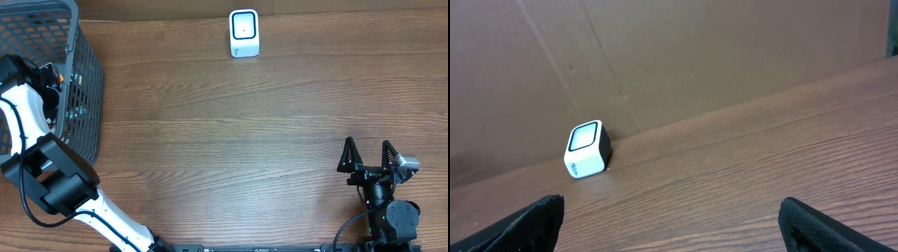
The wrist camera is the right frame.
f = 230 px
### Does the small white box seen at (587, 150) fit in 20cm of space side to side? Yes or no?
Yes

